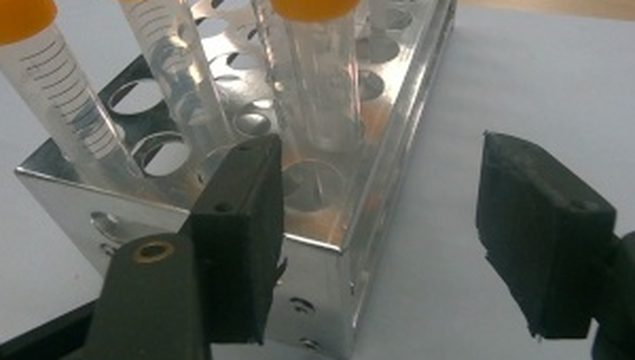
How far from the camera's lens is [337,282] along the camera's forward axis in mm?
125

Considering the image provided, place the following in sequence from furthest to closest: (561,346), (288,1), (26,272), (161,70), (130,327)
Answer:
(26,272), (561,346), (161,70), (288,1), (130,327)

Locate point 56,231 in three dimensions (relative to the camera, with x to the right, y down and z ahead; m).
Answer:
(-0.121, 0.024, 0.221)

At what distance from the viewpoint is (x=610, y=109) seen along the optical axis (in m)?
0.25

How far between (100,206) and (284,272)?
0.193ft

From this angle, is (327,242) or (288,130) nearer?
(327,242)

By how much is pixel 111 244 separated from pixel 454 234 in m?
0.14

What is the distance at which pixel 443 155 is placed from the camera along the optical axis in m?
0.23

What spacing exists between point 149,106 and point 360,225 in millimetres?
92

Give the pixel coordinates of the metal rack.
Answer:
[365, 229]

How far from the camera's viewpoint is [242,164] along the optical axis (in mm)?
93

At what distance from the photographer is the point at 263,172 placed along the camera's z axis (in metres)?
0.09

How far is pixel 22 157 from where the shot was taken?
0.26m

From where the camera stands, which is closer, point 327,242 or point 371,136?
point 327,242

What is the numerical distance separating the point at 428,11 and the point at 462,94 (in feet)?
0.30

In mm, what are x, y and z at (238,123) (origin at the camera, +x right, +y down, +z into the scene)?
(-25, -18, 149)

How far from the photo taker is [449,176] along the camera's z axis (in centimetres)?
22.5

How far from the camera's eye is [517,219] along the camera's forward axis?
0.284 feet
